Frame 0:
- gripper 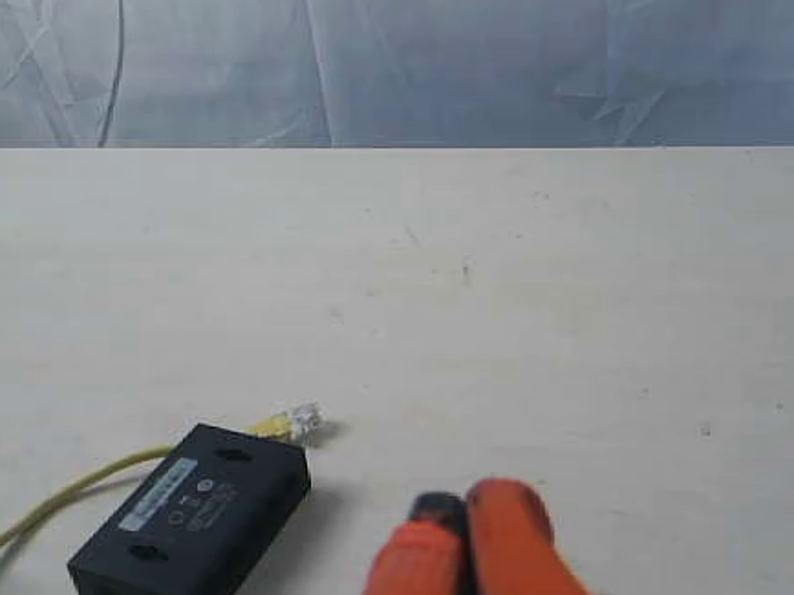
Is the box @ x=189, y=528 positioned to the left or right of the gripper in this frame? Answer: Left
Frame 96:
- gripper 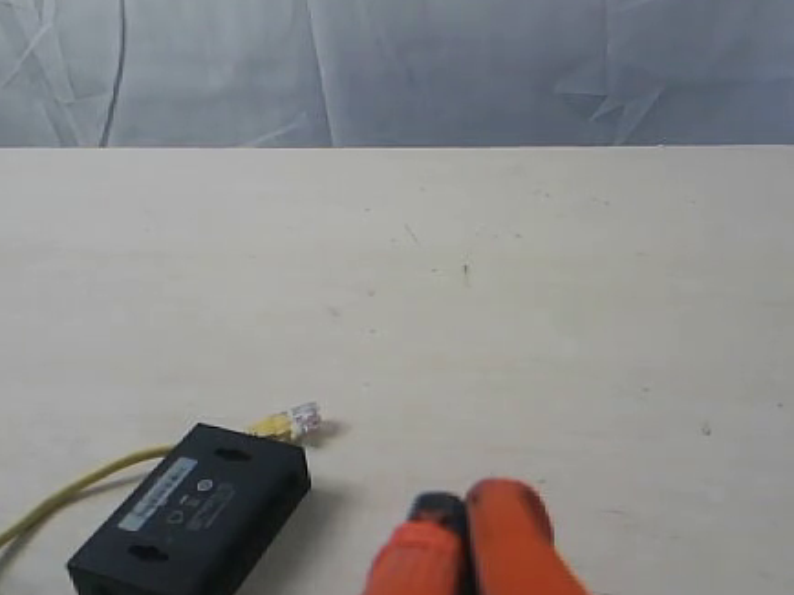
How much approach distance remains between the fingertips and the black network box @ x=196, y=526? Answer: 197 millimeters
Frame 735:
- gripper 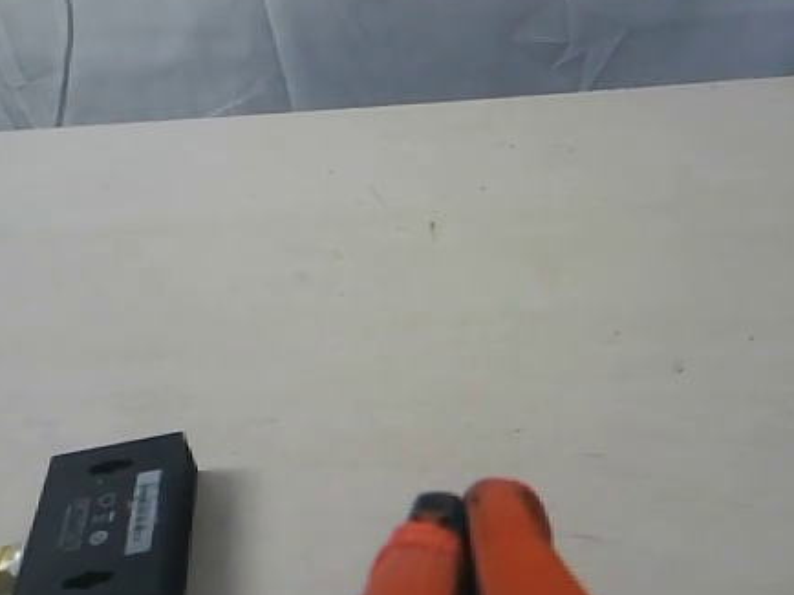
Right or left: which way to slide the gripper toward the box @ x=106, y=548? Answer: Left
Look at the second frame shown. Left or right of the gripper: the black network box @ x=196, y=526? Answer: Left
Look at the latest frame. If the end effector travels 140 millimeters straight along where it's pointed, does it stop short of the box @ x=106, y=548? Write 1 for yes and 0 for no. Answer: 1
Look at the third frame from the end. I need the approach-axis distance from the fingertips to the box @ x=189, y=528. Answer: 195 millimeters
